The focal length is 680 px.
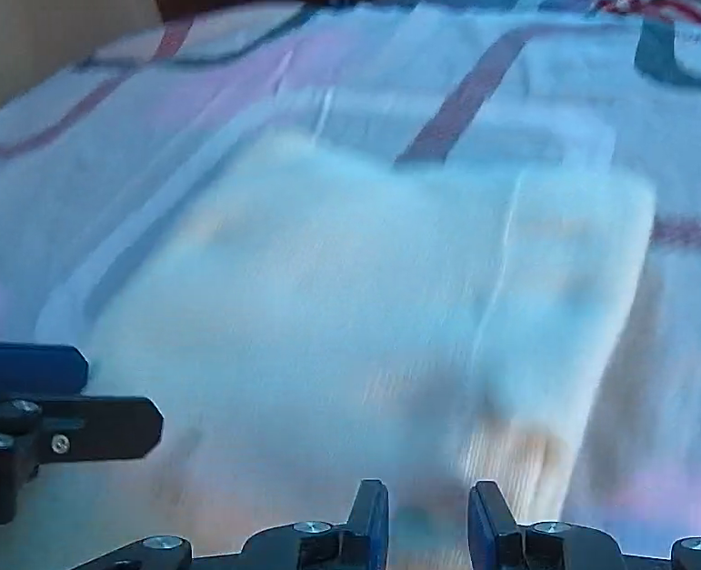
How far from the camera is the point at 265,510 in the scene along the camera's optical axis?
0.537 ft

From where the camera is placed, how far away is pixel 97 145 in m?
0.44

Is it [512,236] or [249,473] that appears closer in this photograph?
[249,473]

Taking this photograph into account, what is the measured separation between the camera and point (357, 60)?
45.3cm

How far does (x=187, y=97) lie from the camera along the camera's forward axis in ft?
1.54

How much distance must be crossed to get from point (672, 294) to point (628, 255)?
0.03 m

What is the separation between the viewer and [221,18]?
0.59m

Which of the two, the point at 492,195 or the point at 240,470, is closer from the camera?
the point at 240,470

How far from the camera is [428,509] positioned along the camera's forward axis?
5.95 inches

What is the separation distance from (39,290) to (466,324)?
230 mm

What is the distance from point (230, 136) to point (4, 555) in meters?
0.28

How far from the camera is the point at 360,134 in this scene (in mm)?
370

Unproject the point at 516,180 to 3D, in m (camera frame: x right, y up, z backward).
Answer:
(0.066, 0.042, -0.262)

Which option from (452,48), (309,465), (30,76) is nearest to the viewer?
(309,465)

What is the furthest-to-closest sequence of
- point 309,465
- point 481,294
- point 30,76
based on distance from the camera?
point 30,76 > point 481,294 > point 309,465

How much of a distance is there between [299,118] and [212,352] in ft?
0.73

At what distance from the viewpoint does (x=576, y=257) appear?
8.63 inches

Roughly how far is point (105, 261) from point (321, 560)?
0.888 ft

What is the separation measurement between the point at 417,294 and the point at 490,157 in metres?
0.13

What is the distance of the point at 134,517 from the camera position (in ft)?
0.57

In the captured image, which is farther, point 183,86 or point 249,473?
point 183,86

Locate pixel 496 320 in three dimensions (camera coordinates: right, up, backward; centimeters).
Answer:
(4.5, -1.1, -20.4)

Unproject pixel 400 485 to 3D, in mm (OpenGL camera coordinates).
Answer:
(12, -48, -157)
